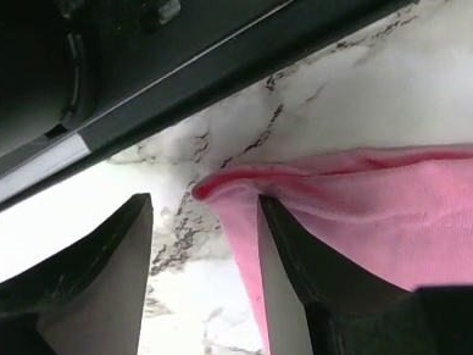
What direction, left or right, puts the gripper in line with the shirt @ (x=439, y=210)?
right
